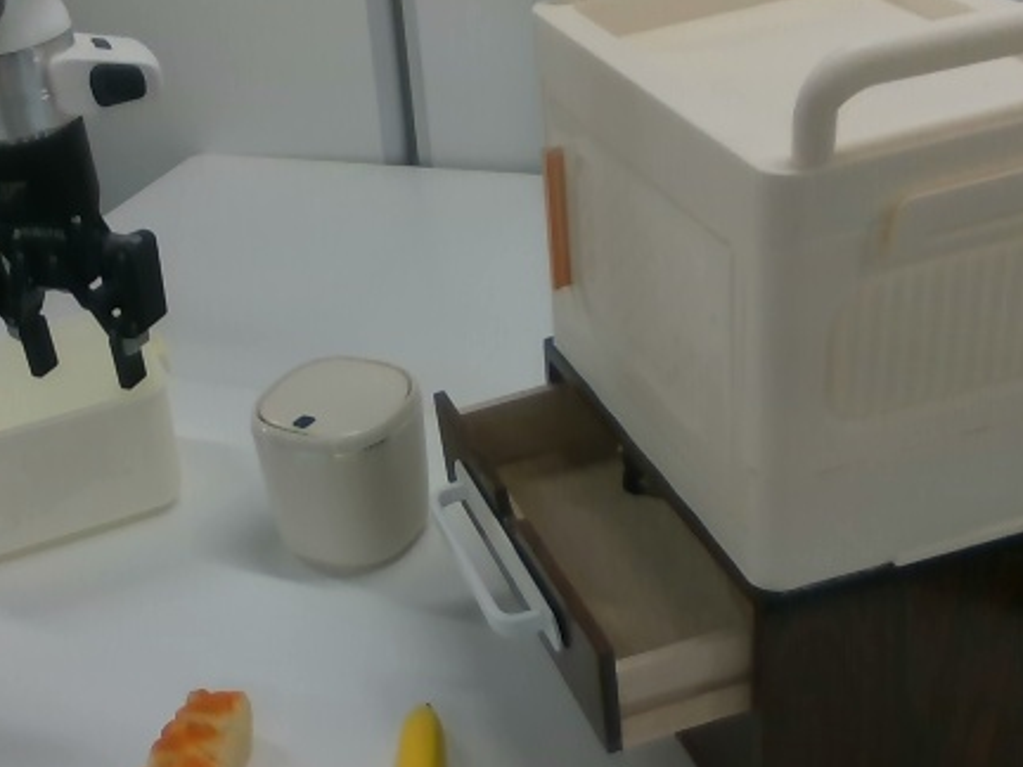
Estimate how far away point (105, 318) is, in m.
0.89
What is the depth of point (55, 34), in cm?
81.1
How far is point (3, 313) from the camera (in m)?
0.94
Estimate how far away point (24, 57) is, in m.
0.80
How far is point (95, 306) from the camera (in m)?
0.89
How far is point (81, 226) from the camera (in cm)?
86.5
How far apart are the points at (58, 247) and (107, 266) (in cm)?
3.6
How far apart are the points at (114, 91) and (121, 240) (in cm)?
8.7
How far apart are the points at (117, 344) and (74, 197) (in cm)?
9.8
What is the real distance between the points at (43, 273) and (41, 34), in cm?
15.5
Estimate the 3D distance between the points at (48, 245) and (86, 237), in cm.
3.0
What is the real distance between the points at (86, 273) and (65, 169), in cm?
6.9
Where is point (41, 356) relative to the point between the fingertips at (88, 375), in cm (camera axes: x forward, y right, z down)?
0.7, -3.3, -1.3
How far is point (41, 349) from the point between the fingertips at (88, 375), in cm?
3.8
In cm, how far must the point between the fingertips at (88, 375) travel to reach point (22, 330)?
5.1
